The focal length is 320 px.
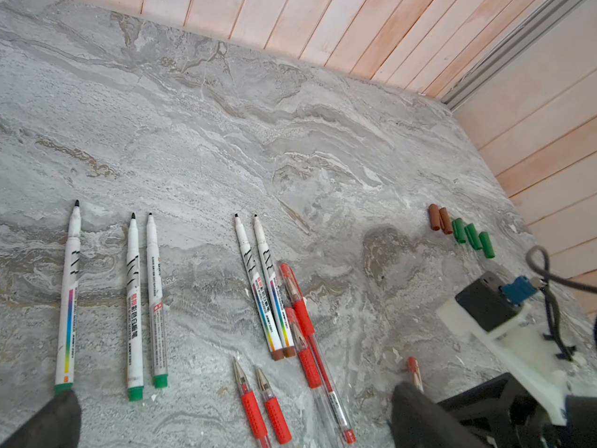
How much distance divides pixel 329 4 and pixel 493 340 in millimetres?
492

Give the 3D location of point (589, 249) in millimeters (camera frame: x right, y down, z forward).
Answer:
(535, 43, 722)

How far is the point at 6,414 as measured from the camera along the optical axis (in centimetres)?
15.3

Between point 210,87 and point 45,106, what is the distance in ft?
0.622

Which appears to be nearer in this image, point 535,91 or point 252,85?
point 252,85

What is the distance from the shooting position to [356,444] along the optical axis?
0.281 m

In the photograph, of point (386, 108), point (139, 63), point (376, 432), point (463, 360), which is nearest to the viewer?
point (376, 432)

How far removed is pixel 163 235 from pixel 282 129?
0.228 meters

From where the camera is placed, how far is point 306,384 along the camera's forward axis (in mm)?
278

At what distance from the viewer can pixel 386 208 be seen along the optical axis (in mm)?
474

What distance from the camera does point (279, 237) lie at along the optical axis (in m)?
0.335

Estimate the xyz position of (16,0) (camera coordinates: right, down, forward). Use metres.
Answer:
(-0.291, -0.218, 0.274)

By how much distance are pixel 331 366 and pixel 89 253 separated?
228mm

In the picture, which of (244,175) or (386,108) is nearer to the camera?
(244,175)

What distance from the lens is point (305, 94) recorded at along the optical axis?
49.7 centimetres

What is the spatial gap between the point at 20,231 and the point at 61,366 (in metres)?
0.097

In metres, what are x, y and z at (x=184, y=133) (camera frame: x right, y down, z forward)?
(-0.124, -0.091, 0.324)

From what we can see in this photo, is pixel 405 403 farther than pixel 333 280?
No

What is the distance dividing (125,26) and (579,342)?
796mm

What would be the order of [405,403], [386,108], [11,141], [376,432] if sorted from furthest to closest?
1. [386,108]
2. [376,432]
3. [11,141]
4. [405,403]

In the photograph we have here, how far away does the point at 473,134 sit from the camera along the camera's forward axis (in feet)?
2.761

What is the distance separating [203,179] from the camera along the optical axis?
0.311m

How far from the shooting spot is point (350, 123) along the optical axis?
1.748 feet
